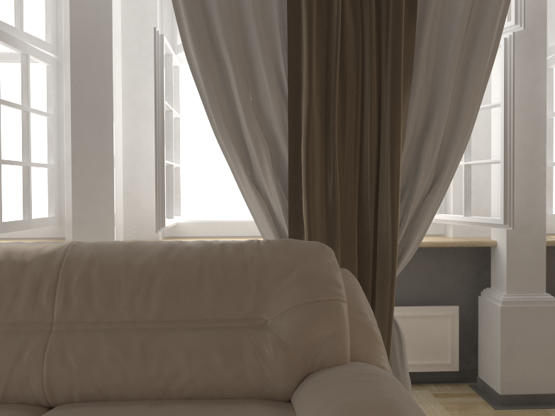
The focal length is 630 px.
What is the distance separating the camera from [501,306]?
306cm

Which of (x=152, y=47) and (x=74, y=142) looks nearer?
(x=74, y=142)

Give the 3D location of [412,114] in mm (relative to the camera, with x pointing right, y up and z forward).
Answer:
(578, 402, 2688)

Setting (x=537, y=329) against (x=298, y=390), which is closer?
(x=298, y=390)

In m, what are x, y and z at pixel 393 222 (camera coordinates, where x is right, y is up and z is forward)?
(0.48, -0.06, 2.59)

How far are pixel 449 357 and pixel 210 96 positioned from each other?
6.21ft

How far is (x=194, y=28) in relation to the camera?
2.64m

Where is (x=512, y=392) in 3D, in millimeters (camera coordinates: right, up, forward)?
(1153, -906, 3074)

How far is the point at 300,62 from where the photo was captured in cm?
262

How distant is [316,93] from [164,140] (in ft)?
2.40

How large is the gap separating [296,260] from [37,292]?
2.63 feet

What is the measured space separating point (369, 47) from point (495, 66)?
3.13ft

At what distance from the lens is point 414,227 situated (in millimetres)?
2720

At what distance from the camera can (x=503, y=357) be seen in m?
3.07

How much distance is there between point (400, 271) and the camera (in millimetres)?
2772

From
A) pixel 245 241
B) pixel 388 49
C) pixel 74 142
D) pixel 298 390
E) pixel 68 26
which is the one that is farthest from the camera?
pixel 68 26

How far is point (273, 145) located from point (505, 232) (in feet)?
4.18

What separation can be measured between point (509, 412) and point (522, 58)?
1.72 metres

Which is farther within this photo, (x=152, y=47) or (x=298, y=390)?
(x=152, y=47)

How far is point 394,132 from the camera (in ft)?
8.51

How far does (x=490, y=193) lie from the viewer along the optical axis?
3461 millimetres

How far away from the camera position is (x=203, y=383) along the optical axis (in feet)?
5.99

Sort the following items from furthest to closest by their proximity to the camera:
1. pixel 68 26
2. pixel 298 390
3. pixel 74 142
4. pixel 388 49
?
pixel 68 26 → pixel 74 142 → pixel 388 49 → pixel 298 390
